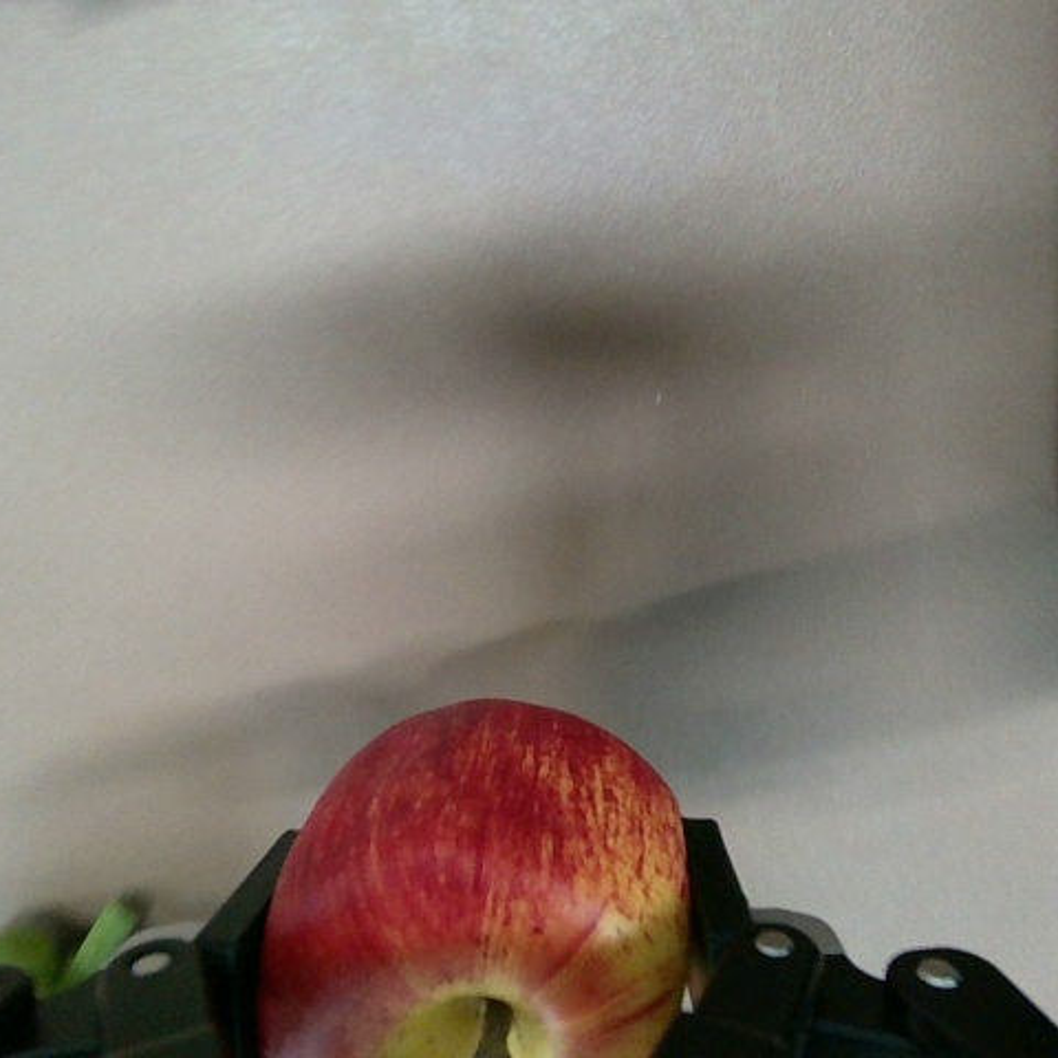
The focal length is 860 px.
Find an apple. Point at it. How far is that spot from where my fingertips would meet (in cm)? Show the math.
Where the fingertips would meet: at (499, 861), depth ~ 16.4 cm
Apple: at (481, 898), depth ~ 11.5 cm
Forward = object depth - fingertip depth = 11.5 - 16.4 = -4.9 cm
Right of the fingertips ~ 0.1 cm
Down from the fingertips ~ -1.4 cm
Straight-line distance = sqrt(forward**2 + right**2 + down**2) = sqrt((-4.9)**2 + 0.1**2 + (-1.4)**2) = 5.1 cm
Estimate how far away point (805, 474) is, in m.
0.17
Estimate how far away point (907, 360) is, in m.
0.16
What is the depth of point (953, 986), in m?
0.10
